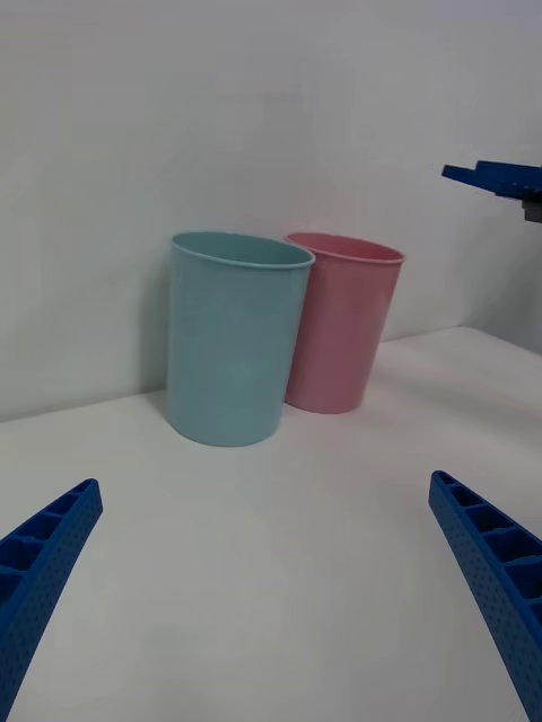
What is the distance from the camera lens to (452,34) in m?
0.686

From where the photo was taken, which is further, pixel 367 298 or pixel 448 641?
pixel 367 298

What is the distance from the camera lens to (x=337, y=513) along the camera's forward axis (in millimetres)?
429

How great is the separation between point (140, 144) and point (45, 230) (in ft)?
0.454

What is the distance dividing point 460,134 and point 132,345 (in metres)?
0.675

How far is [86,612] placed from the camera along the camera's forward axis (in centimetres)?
30.5

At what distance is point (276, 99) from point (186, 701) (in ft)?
2.015

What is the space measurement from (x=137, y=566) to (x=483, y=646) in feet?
0.881

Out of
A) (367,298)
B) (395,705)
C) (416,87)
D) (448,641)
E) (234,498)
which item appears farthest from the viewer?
(416,87)

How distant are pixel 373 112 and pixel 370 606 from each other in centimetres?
64.7

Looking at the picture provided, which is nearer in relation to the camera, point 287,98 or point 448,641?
point 448,641

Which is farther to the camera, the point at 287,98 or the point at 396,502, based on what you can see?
the point at 287,98

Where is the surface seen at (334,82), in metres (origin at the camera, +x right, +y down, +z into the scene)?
(0.089, -0.380, 0.596)

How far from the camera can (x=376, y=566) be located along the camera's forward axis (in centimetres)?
37.6

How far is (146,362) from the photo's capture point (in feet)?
1.933

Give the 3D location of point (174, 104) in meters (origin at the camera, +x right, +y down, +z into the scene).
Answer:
(-0.105, -0.286, 0.486)

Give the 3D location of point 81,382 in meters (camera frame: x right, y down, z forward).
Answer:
(-0.229, 0.024, 0.541)

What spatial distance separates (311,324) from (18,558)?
478mm

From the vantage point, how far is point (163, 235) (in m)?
0.532

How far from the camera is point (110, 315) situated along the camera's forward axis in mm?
533

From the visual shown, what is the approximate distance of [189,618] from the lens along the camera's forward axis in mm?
312

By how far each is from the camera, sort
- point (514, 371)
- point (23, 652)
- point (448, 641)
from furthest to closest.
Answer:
point (514, 371)
point (448, 641)
point (23, 652)

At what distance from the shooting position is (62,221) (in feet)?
1.527
